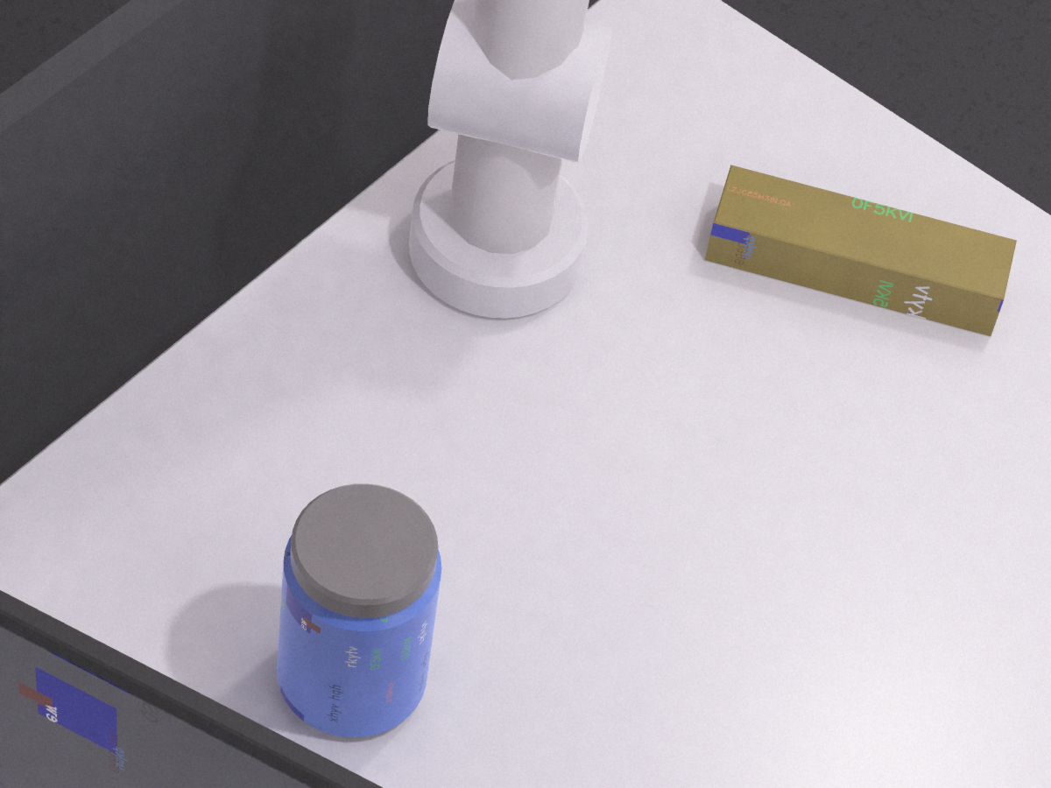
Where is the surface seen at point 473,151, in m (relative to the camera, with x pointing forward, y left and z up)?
(1.615, 0.028, 0.130)

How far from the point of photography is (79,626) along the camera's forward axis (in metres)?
1.535

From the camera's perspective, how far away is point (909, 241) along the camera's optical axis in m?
1.702

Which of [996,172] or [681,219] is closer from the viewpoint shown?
[681,219]

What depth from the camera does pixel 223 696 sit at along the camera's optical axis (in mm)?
1519

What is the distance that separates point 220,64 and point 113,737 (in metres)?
0.727

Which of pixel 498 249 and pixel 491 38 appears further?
pixel 498 249

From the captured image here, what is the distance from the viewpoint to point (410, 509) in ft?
4.751

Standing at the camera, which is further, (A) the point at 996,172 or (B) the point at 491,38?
(A) the point at 996,172

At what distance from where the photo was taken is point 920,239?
170.4cm

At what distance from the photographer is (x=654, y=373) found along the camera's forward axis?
167.1 centimetres

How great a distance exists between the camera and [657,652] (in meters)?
1.560

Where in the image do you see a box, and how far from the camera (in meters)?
[861, 250], 1.694 meters

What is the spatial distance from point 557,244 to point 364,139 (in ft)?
0.959

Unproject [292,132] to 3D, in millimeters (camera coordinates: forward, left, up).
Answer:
(1842, 143, 160)

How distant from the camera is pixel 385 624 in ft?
4.688

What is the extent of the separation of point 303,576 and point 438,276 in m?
0.297

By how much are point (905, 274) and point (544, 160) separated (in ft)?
0.735
